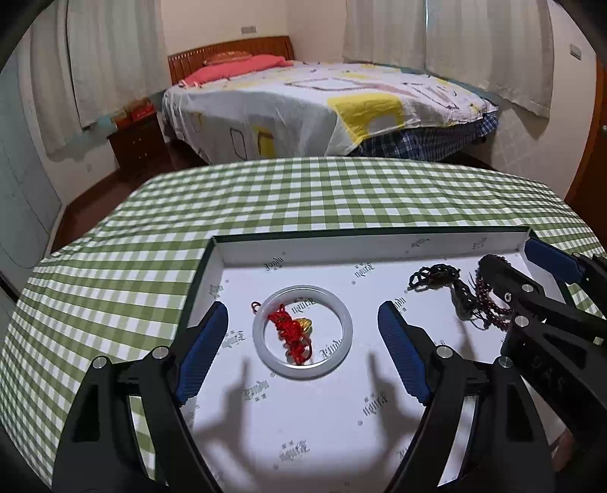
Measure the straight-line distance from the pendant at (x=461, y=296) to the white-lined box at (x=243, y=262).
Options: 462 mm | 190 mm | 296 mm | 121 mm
190 mm
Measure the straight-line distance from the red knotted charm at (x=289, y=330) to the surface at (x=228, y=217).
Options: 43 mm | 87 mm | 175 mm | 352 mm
175 mm
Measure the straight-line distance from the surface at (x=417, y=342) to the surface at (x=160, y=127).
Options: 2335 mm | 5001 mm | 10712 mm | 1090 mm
2335 mm
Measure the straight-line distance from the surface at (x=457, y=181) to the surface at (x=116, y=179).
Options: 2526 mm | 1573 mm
2526 mm
